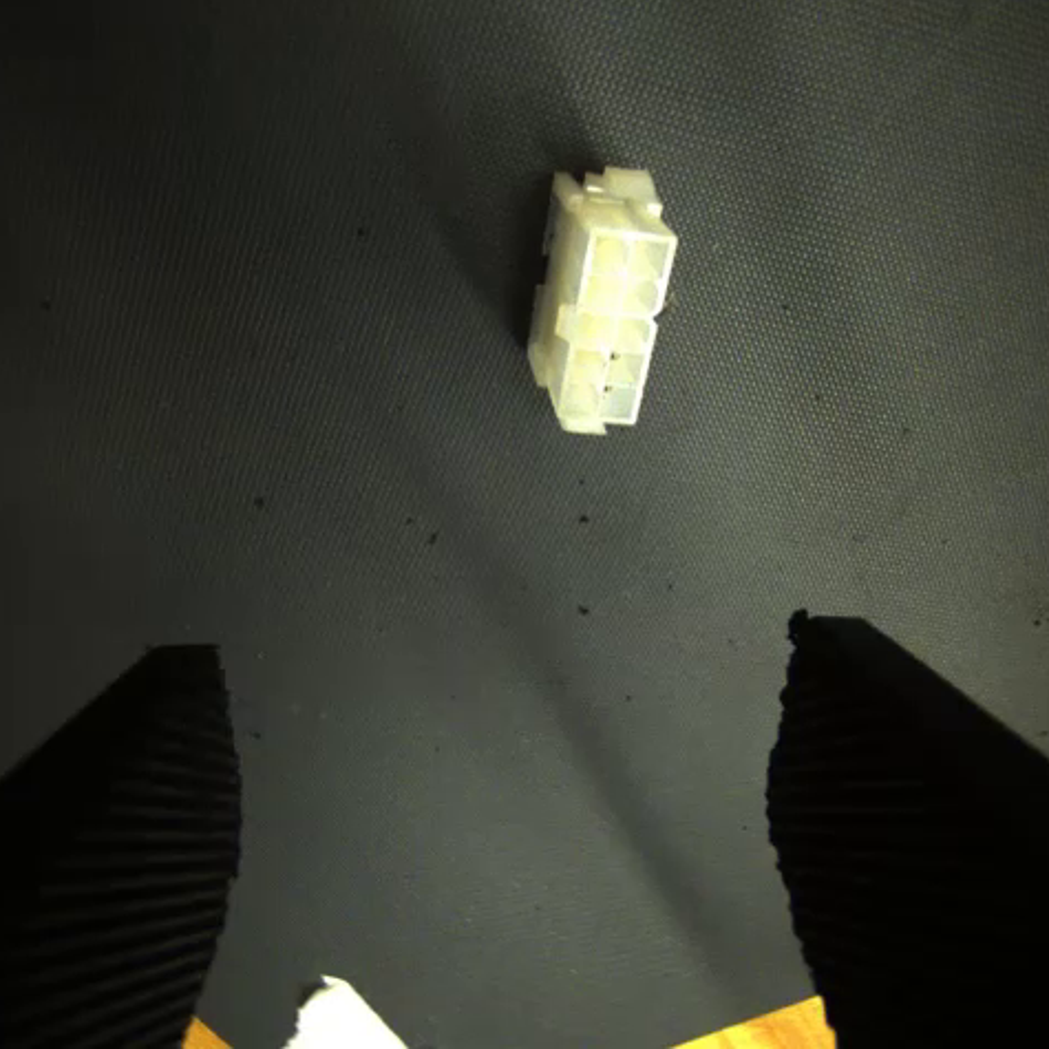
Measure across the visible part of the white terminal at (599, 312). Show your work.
Real size ≈ 3.4 cm
Edges: (581, 434), (622, 168)
Size in pixels = √((622 − 581)² + (434 − 168)²) = 269 px
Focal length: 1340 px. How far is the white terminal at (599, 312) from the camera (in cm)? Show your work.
Distance from the camera = focal length × real size / size in pixels = 1340 × 3.4 / 269 = 16.9 cm
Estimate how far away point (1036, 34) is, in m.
0.17
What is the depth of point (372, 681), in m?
0.21
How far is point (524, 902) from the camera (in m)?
0.24
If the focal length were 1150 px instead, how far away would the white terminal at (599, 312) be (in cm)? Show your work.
Distance from the camera = focal length × real size / size in pixels = 1150 × 3.4 / 269 = 14.5 cm
